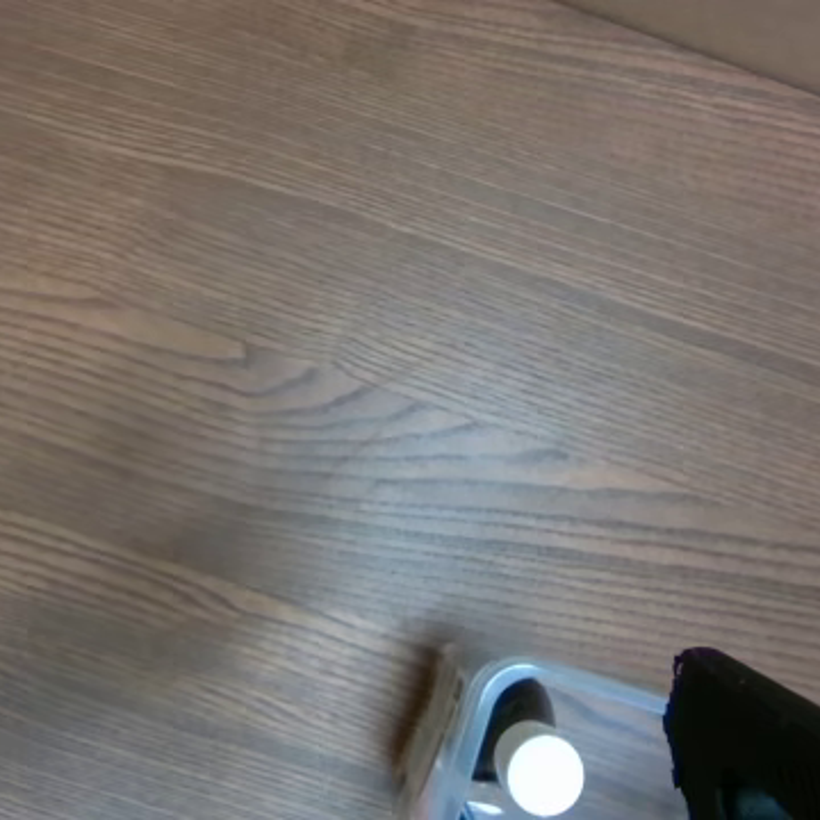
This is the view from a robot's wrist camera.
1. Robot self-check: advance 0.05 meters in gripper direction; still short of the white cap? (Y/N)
Y
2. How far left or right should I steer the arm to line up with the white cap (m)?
0.082 right
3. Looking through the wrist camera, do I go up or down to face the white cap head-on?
down
